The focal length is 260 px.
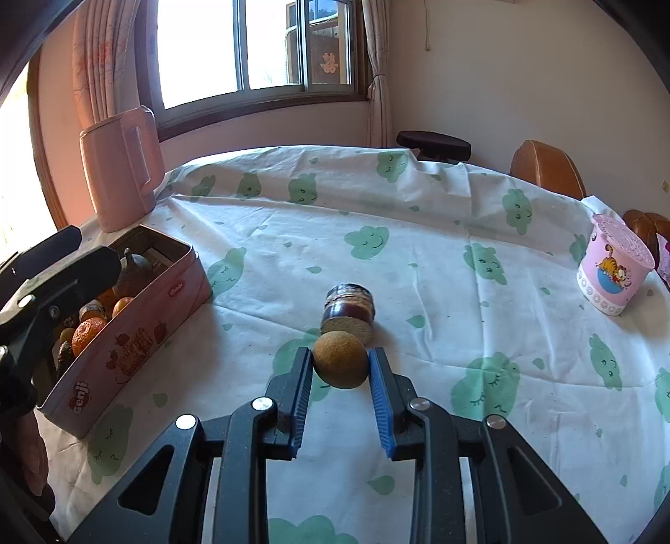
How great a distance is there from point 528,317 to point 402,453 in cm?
18.4

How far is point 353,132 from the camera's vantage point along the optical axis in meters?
1.851

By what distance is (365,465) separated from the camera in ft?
0.367

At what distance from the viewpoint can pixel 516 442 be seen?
52mm

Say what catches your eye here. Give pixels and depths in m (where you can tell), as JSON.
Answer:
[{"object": "small dark jar", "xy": [349, 308], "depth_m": 0.156}, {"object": "pink cartoon cup", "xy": [614, 268]}, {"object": "bench", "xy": [436, 145], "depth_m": 1.554}, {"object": "pink kettle", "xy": [122, 168]}, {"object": "round brown fruit", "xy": [340, 359], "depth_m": 0.110}]

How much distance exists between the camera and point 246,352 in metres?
0.166

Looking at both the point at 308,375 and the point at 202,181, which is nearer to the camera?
the point at 308,375

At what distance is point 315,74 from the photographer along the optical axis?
140.9 centimetres

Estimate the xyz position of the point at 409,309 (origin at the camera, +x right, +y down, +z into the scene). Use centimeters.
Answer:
(5.4, 1.6, 18.9)

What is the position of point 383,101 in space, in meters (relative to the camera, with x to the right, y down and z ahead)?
(0.387, -1.594, 1.751)

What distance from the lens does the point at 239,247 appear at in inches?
10.07

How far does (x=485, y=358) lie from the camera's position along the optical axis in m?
0.151

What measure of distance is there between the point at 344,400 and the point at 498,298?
0.156m

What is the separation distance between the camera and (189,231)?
29.6 cm

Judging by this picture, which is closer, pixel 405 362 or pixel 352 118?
pixel 405 362

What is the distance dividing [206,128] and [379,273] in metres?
1.275

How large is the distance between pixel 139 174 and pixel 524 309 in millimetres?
592

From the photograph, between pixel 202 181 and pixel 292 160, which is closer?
pixel 292 160
